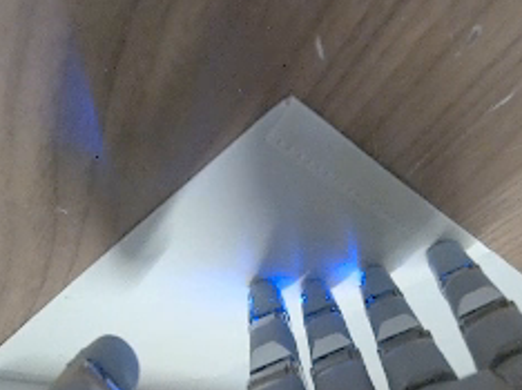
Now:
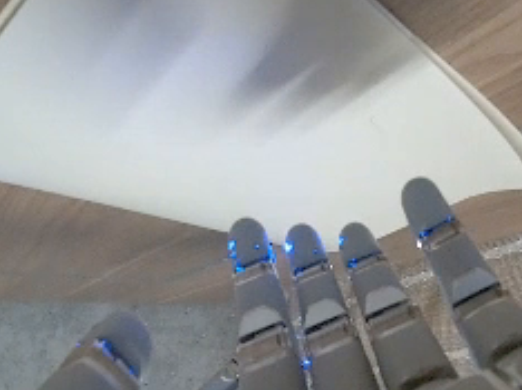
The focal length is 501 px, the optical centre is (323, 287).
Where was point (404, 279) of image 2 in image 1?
out of view
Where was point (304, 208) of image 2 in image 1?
out of view
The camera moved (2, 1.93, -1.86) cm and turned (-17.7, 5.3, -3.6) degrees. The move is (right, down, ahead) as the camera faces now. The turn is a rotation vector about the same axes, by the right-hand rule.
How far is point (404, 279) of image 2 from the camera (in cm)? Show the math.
Same point in image 1: out of view, so can't triangulate
Depth ≈ 72.1 cm
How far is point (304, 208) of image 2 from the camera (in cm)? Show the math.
Same point in image 1: out of view, so can't triangulate
Depth ≈ 41.6 cm
